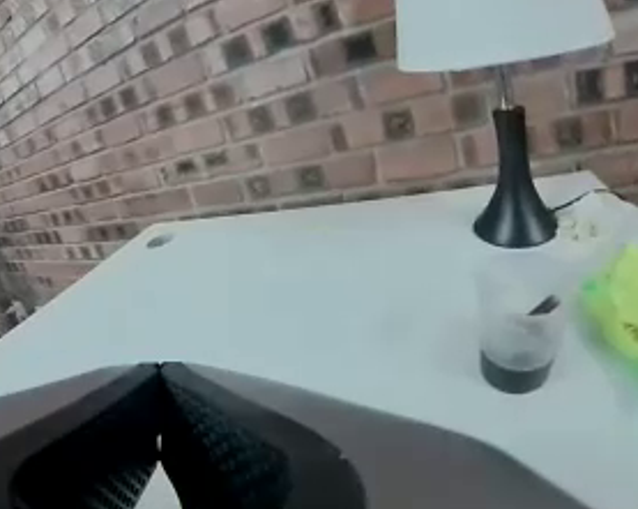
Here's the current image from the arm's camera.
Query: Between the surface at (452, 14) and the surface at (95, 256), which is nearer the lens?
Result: surface at (452, 14)
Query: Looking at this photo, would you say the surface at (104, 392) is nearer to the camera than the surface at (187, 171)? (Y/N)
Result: Y
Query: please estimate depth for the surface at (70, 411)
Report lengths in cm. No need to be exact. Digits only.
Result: 6
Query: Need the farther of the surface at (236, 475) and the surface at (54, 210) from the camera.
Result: surface at (54, 210)
